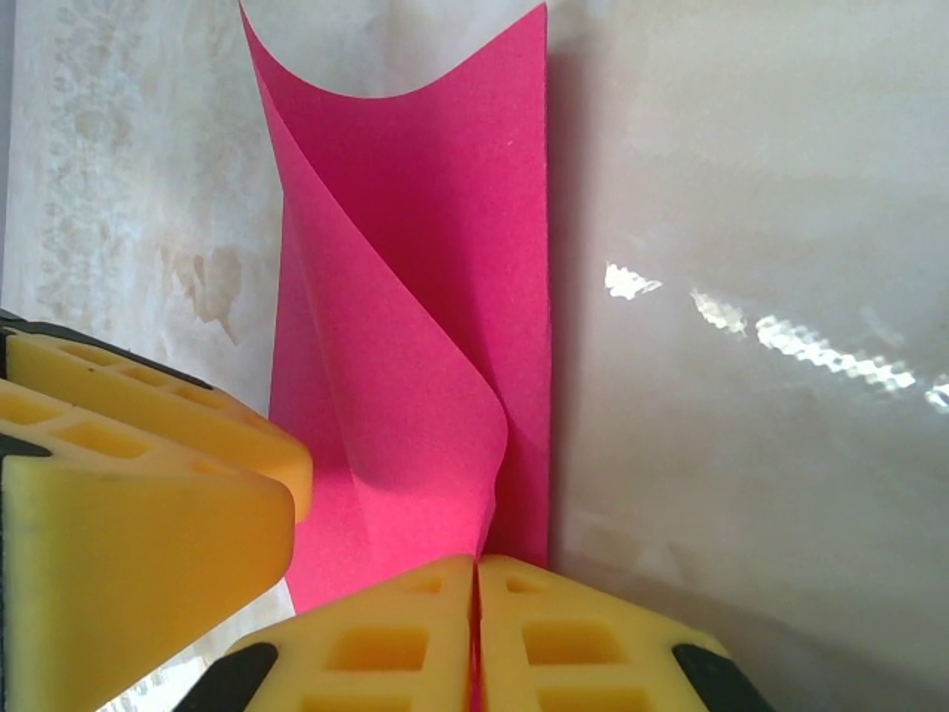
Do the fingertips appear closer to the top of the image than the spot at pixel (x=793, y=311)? no
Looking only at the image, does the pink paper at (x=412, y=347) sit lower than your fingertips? no
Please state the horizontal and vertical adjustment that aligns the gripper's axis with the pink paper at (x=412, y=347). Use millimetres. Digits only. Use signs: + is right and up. (-11, +30)
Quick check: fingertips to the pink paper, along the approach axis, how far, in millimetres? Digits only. 25
